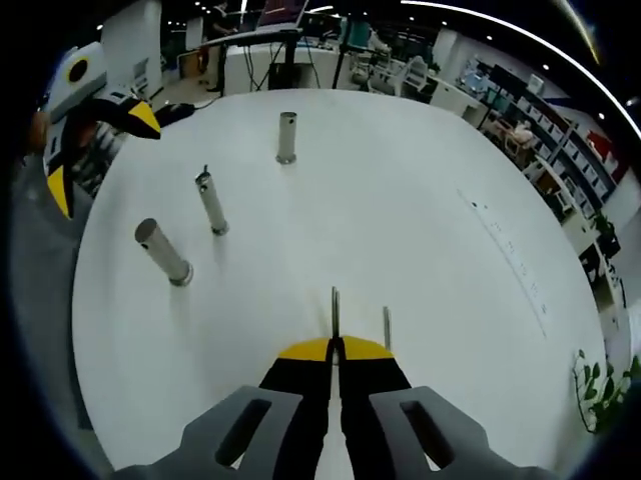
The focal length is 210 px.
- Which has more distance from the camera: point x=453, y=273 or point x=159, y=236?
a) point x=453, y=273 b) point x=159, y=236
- a) point x=453, y=273
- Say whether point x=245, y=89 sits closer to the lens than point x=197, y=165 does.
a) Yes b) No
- b) No
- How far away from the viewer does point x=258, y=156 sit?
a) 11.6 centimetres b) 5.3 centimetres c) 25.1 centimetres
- c) 25.1 centimetres
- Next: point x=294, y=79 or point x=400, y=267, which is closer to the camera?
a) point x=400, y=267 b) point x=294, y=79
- a) point x=400, y=267
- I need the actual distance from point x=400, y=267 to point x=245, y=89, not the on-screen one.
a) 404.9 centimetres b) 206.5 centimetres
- b) 206.5 centimetres
